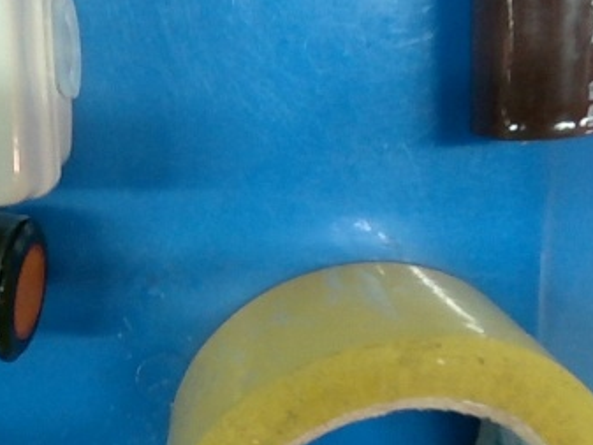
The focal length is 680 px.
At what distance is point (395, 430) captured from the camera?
200mm

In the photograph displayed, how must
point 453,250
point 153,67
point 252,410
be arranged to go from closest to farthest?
point 252,410, point 153,67, point 453,250

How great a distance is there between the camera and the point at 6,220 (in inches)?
5.95

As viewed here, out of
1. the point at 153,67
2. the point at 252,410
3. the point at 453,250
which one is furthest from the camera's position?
the point at 453,250

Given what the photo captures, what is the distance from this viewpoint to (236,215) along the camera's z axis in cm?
17.7

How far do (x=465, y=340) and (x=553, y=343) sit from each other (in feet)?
0.232

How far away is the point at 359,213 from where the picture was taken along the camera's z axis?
0.181m

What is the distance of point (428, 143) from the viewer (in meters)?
0.179

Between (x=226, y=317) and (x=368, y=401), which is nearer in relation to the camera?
(x=368, y=401)

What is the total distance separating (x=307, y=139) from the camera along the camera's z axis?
175 mm

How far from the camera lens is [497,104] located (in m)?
0.159

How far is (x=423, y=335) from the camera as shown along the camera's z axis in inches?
5.34

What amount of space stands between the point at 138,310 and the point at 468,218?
0.091 meters

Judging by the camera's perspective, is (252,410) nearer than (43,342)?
Yes

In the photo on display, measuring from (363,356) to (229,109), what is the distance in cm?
7.2

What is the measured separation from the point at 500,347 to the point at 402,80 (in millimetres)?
72

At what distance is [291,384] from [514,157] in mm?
89

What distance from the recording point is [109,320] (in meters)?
0.180

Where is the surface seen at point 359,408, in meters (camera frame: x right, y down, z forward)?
(0.013, 0.038, 0.136)

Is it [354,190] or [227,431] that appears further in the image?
[354,190]

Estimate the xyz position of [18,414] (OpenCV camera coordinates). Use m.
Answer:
(-0.079, 0.055, 0.184)

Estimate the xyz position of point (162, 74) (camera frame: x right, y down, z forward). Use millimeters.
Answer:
(-32, -35, 166)

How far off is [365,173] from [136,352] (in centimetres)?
7.8
